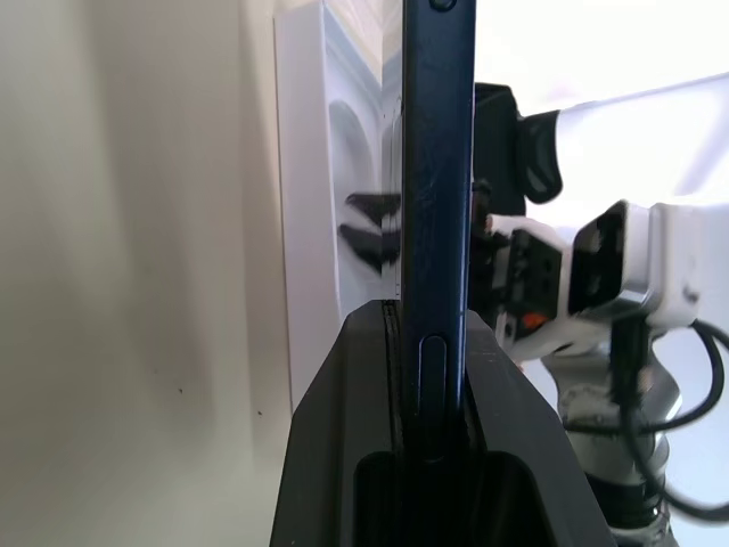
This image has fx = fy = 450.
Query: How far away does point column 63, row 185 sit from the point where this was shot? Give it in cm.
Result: About 9.9 centimetres.
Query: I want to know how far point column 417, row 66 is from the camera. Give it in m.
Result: Looks like 0.061 metres.
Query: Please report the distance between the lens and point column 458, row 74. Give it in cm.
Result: Looks like 6.2 centimetres.
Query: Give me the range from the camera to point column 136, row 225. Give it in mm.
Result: Looks like 116 millimetres.
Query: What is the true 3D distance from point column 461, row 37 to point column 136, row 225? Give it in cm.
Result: My estimate is 9.3 centimetres.
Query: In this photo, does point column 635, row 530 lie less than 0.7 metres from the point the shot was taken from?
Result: yes
